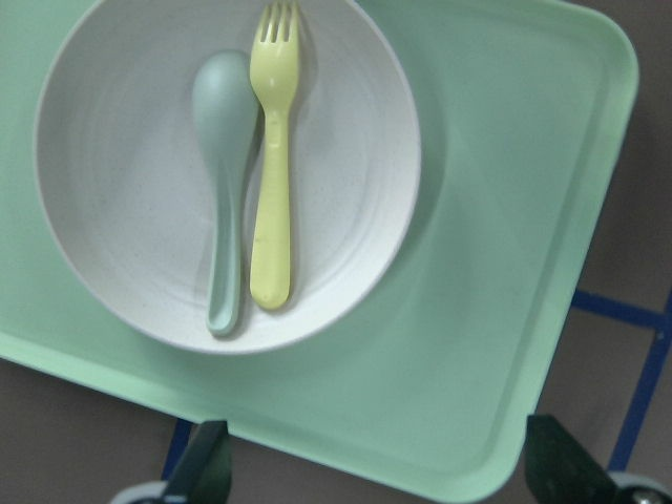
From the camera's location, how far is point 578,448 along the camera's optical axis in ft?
0.403

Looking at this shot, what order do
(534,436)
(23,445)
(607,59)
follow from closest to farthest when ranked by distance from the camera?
(534,436) → (607,59) → (23,445)

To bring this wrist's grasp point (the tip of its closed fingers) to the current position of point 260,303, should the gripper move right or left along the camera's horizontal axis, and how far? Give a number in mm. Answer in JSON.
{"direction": "left", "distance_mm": 53}

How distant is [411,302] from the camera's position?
0.885 feet

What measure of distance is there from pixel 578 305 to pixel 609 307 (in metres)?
0.016

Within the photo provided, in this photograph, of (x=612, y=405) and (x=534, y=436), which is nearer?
(x=534, y=436)

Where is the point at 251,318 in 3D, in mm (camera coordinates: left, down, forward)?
(46, 35, 261)

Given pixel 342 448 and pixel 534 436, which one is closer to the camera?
pixel 534 436

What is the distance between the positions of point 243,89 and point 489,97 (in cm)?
13.1

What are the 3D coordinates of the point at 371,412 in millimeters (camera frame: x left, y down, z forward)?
(-19, 90, 276)

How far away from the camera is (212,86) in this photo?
0.836ft

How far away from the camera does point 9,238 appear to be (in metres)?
0.283

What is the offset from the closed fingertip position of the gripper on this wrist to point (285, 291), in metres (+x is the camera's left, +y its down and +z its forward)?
(0.040, -0.038, 0.098)

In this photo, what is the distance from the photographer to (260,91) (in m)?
0.253

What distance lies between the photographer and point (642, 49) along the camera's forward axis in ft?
0.837

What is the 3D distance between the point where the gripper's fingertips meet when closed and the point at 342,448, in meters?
0.126

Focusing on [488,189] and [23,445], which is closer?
[488,189]

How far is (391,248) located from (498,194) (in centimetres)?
6.9

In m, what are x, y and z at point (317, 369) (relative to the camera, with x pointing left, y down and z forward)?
(0.011, 0.065, 0.276)

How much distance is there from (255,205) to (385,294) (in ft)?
0.285

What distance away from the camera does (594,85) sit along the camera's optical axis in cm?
25.7

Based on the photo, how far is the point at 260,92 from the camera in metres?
0.253

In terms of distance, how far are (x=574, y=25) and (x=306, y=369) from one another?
234 millimetres

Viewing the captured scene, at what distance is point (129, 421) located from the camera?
0.941ft

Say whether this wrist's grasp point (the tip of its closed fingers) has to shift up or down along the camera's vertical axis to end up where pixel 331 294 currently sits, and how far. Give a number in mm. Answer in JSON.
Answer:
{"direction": "up", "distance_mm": 36}

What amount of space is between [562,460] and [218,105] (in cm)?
22.0

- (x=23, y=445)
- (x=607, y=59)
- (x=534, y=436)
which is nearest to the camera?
(x=534, y=436)
